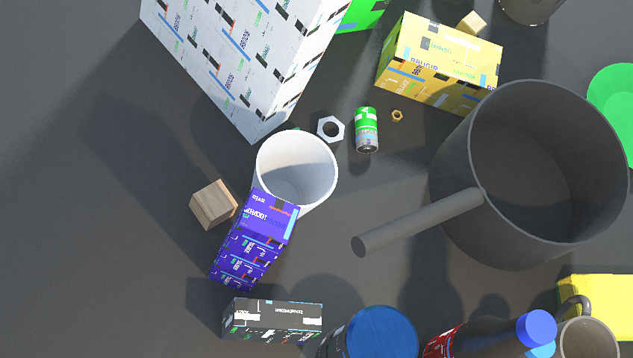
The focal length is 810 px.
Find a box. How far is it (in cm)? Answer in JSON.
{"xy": [271, 321], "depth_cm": 79.2}
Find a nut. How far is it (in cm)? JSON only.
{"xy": [334, 127], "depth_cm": 96.4}
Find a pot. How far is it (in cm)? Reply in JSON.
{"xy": [525, 176], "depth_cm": 101.6}
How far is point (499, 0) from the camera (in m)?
1.105
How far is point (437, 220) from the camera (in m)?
0.822
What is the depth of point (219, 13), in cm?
80.8
